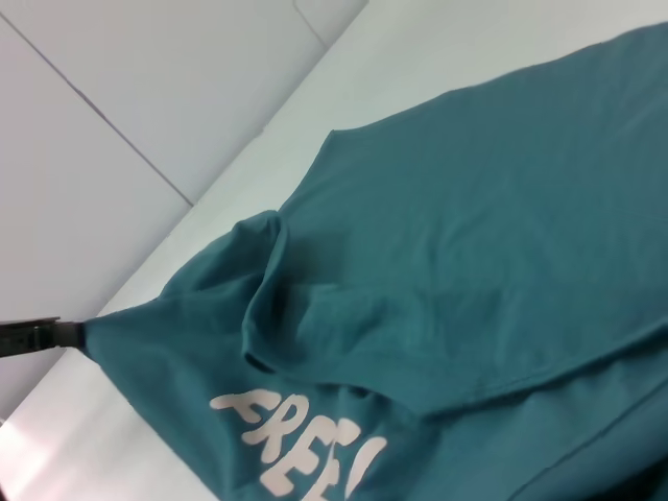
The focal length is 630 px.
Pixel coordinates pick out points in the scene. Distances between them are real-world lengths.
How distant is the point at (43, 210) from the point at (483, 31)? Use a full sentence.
The distance separating the point at (483, 31) and the point at (43, 210) is roughly 24.6 inches.

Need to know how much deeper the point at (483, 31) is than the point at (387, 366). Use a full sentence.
The point at (483, 31) is more remote from the camera than the point at (387, 366) by 12.2 inches.

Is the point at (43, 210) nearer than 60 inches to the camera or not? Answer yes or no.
Yes

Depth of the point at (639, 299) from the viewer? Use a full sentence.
From where the picture was taken, the point at (639, 299) is about 11.8 inches away.

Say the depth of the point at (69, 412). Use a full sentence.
The image puts the point at (69, 412) at a depth of 27.6 inches.

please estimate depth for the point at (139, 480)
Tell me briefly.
The depth of the point at (139, 480) is 19.6 inches.

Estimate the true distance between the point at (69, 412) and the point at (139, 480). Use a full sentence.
The real-world distance between the point at (69, 412) and the point at (139, 480) is approximately 9.7 inches.

